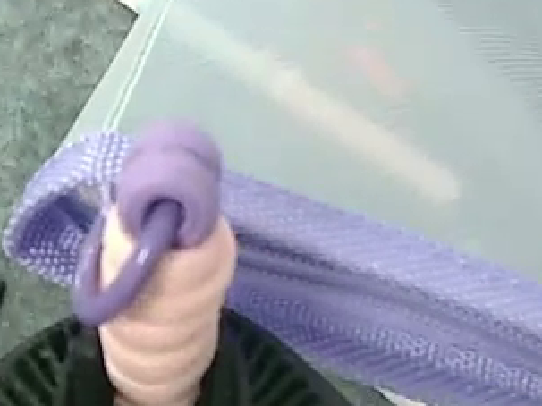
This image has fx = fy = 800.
- point (65, 0) vs point (22, 369) depth delta: 17.8 cm
- point (6, 99) camera depth: 27.7 cm
- point (27, 131) depth estimate: 27.4 cm
- point (321, 403) depth estimate: 10.7 cm
- real distance point (45, 392) to point (22, 369): 0.6 cm
- point (65, 0) / point (321, 403) distance: 22.1 cm
- point-to-point distance point (27, 131)–point (197, 283): 19.5 cm
